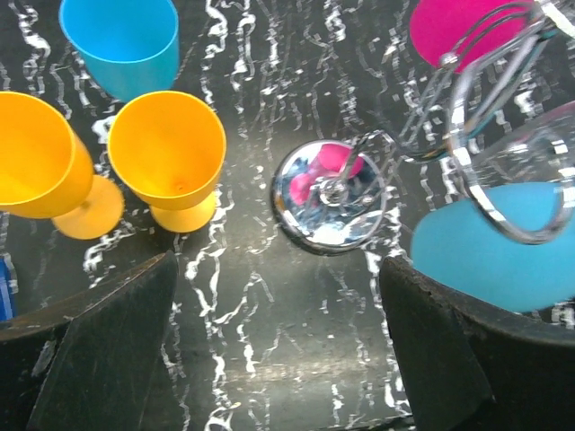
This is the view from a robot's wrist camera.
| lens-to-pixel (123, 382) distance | 9.8 centimetres |
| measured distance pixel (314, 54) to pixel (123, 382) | 48.5 centimetres |
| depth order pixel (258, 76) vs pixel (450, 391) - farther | Pixel (258, 76) |
